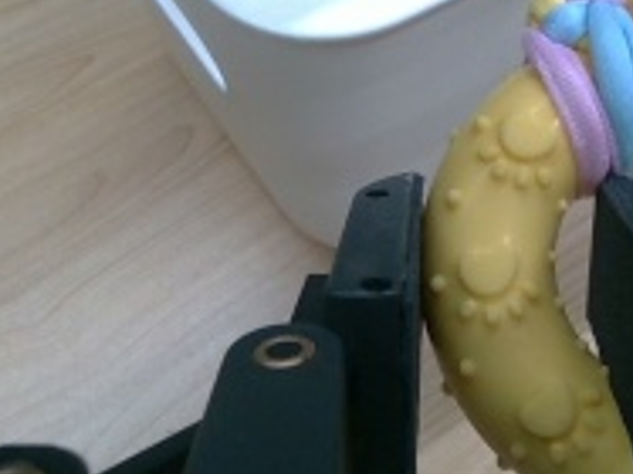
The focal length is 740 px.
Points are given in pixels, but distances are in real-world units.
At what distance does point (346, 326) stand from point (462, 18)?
0.13m

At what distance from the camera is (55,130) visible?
13.54 inches

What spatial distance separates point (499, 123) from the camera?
8.2 cm

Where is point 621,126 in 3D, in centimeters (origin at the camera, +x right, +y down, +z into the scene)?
(3.5, -1.3, 8.0)

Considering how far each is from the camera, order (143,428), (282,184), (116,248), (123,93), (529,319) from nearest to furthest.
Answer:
1. (529,319)
2. (282,184)
3. (143,428)
4. (116,248)
5. (123,93)

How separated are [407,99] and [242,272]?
0.13 m

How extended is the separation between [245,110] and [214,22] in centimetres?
4.5

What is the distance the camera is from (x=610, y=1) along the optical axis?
83mm

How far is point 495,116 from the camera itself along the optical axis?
83mm

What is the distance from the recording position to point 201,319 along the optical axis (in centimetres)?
30.1

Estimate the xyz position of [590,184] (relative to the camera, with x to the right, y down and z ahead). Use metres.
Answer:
(0.033, -0.006, 0.083)

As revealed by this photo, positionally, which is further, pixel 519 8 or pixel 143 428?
pixel 143 428

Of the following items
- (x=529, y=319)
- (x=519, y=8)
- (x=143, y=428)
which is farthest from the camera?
(x=143, y=428)

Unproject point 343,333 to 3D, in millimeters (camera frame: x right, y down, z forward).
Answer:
(3, 9, 74)

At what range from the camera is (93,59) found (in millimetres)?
359

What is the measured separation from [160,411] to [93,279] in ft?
0.20

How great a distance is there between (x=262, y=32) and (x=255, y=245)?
0.490 ft

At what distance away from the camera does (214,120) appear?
1.115ft

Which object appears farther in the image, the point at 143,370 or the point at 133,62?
the point at 133,62

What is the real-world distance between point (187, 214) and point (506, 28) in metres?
0.17

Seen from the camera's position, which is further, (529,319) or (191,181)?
(191,181)

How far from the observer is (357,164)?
0.23 m

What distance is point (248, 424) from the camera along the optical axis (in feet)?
0.20
